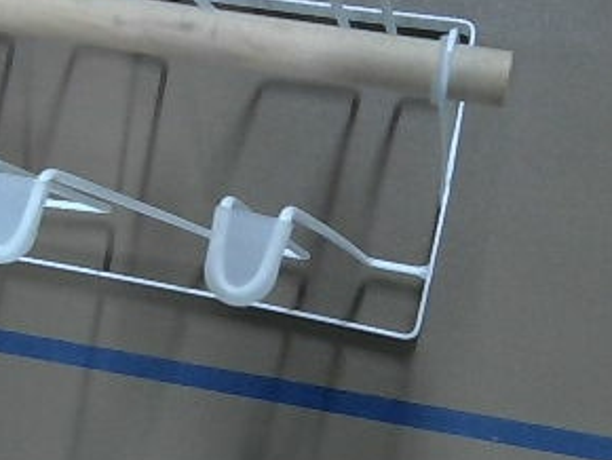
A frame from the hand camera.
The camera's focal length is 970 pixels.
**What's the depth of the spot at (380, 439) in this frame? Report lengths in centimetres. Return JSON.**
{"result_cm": 39.4}

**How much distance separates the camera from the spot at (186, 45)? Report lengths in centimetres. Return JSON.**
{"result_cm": 24.2}

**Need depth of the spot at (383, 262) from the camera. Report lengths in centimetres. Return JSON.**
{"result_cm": 39.1}

